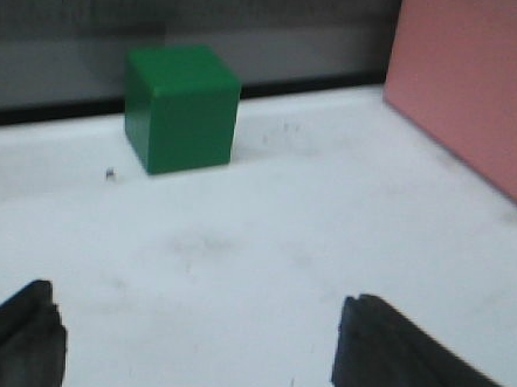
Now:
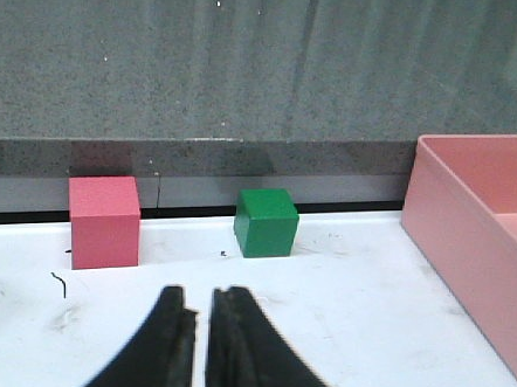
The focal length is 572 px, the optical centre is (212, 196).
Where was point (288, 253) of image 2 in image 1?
[226, 159]
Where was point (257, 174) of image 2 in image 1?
[155, 30]
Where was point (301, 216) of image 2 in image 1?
[234, 106]
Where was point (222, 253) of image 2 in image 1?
[109, 173]
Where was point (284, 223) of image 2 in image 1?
[216, 101]
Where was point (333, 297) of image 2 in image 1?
[318, 222]
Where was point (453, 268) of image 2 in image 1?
[498, 148]
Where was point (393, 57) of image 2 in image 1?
out of view
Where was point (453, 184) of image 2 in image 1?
[493, 0]
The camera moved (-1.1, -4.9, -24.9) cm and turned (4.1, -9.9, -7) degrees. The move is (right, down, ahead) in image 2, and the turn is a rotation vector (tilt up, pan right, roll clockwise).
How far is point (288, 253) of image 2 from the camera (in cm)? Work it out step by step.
Same point in image 1: (226, 159)
Lens distortion: small
Without the rotation = (226, 159) rotated by (-4.1, 9.9, 7) degrees = (328, 208)
Disparity in y = 208 − 253 = -45 px
Pixels from centre = 208 − 196 = 12 px
Depth = (focal length × move down − pixels from centre × move ahead) / disparity = (572 × (-4.9) − 12 × (-24.9)) / (-45) = (-2802.8 − (-298.8)) / (-45) = -2504 / (-45) = 55.6 cm
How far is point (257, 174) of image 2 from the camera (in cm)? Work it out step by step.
Same point in image 1: (155, 30)
Lens distortion: small
Without the rotation = (155, 30) rotated by (-4.1, 9.9, 7) degrees = (272, 74)
Disparity in y = 74 − 174 = -100 px
Pixels from centre = 74 − 196 = -122 px
Depth = (focal length × move down − pixels from centre × move ahead) / disparity = (572 × (-4.9) − (-122) × (-24.9)) / (-100) = (-2802.8 − 3037.8) / (-100) = -5840.6 / (-100) = 58.4 cm
